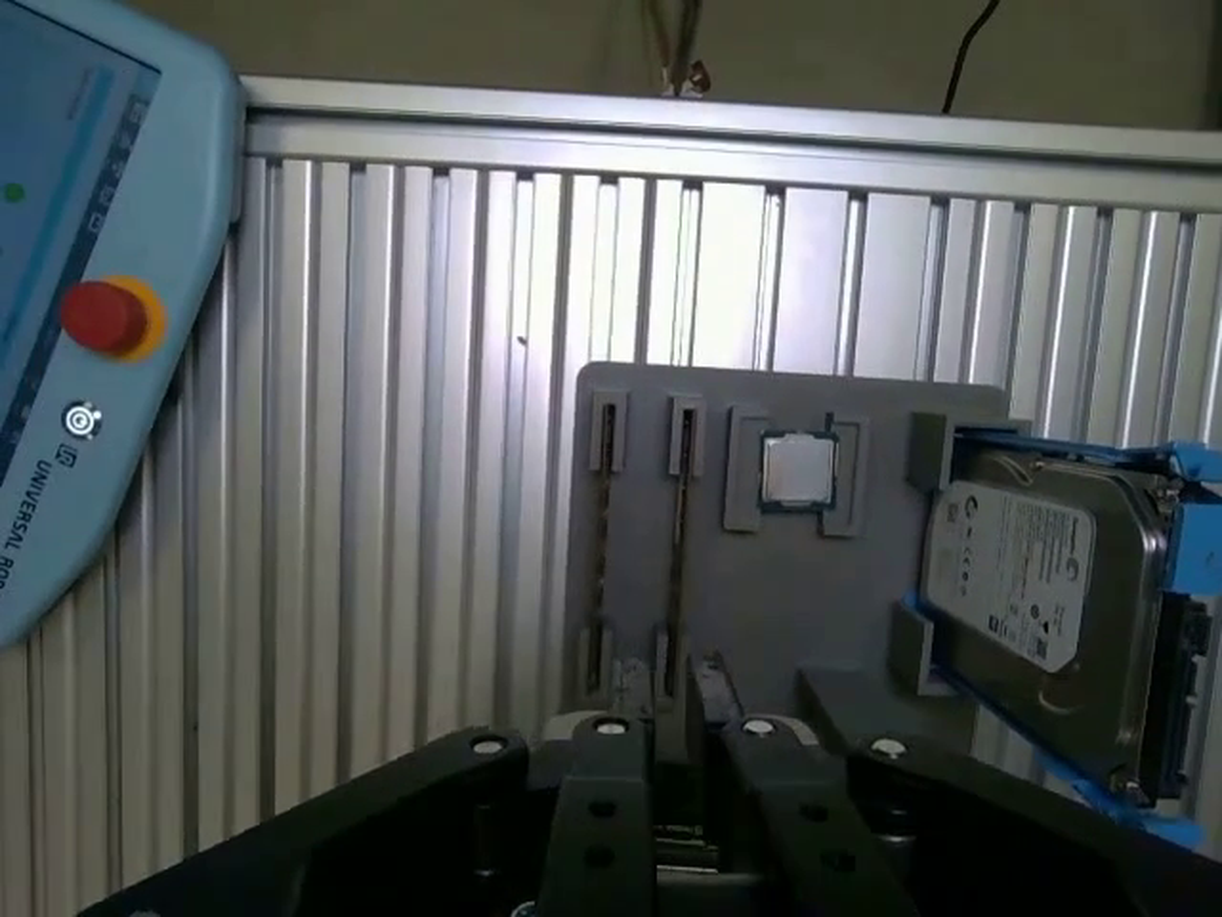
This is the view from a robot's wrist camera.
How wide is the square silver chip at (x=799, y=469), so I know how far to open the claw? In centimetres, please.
Somewhere near 3.4 centimetres.
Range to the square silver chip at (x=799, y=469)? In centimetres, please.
34.9 centimetres from the camera.
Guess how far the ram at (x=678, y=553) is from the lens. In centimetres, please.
36.2 centimetres.
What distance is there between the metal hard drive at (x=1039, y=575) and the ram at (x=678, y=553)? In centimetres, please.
They're about 15.3 centimetres apart.
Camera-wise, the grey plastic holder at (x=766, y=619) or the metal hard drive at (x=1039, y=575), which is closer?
The metal hard drive sits closer.
